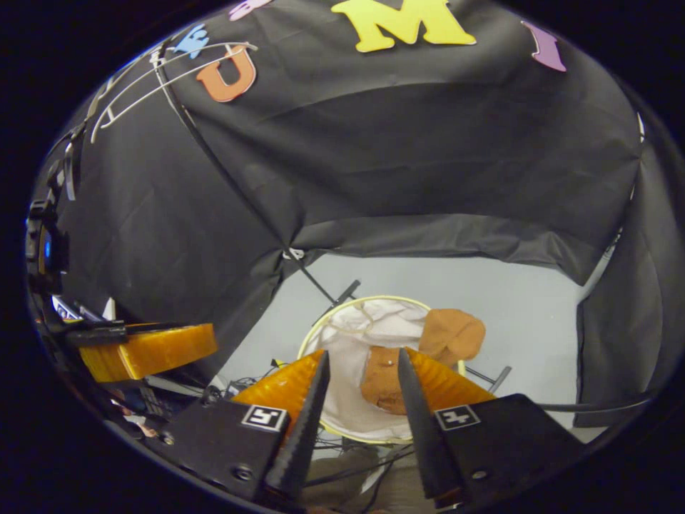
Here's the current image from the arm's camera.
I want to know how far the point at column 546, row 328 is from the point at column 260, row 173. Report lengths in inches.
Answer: 55.7
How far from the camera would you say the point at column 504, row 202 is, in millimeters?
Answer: 695
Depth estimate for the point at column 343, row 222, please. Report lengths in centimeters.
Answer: 104.8
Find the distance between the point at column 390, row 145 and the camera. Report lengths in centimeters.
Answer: 64.5
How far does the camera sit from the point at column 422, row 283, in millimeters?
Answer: 1030
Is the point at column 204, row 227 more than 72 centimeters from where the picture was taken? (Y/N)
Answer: Y.
